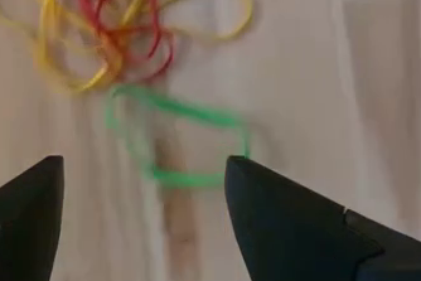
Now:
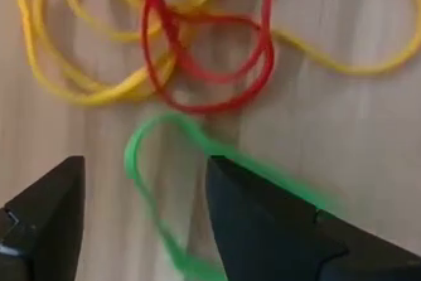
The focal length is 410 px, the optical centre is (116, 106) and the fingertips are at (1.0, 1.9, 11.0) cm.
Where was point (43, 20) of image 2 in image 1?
[47, 56]
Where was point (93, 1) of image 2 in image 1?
[72, 37]
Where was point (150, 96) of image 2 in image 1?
[112, 80]
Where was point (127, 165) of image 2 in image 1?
[109, 122]
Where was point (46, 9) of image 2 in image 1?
[48, 48]
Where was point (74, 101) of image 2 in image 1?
[72, 93]
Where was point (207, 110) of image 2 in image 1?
[145, 79]
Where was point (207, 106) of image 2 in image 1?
[146, 77]
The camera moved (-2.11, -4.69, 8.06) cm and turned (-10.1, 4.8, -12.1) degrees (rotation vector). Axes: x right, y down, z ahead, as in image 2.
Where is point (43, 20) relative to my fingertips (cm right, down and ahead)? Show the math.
Same point in image 1: (47, 56)
Lens distortion: small
Without the rotation = (47, 56) rotated by (10.1, -4.8, 12.1) degrees = (28, -39)
Disparity in y = -39 - 20 = -59 px
Pixels from centre = -39 - 106 = -145 px
Depth = (focal length · move down - pixels from centre · move ahead) / disparity = (410 · (-4.69) - (-145) · 8.06) / (-59) = (-1922.9 - (-1168.7)) / (-59) = -754.2 / (-59) = 12.8 cm
Right of the camera = (x - centre x) · depth / focal length = (43 - 116) · 12.8 / 410 = -2.3 cm
Down from the camera = (y - centre y) · depth / focal length = (20 - 106) · 12.8 / 410 = -2.7 cm
Offset = (right, down, depth) - fingertips = (-2.3, -2.7, 12.8) - (1.0, 1.9, 11.0) = (-3.3, -4.6, 1.8) cm
Between the fingers? no
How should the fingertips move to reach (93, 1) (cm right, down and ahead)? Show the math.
Same point in image 1: (72, 37)
Lens distortion: small
Without the rotation = (72, 37) rotated by (10.1, -4.8, 12.1) degrees = (58, -53)
Disparity in y = -53 - 1 = -54 px
Pixels from centre = -53 - 106 = -159 px
Depth = (focal length · move down - pixels from centre · move ahead) / disparity = (410 · (-4.69) - (-159) · 8.06) / (-54) = (-1922.9 - (-1281.54)) / (-54) = -641.36 / (-54) = 11.9 cm
Right of the camera = (x - centre x) · depth / focal length = (93 - 116) · 11.9 / 410 = -0.7 cm
Down from the camera = (y - centre y) · depth / focal length = (1 - 106) · 11.9 / 410 = -3.0 cm
Offset = (right, down, depth) - fingertips = (-0.7, -3.0, 11.9) - (1.0, 1.9, 11.0) = (-1.7, -4.9, 0.9) cm
Between the fingers? no
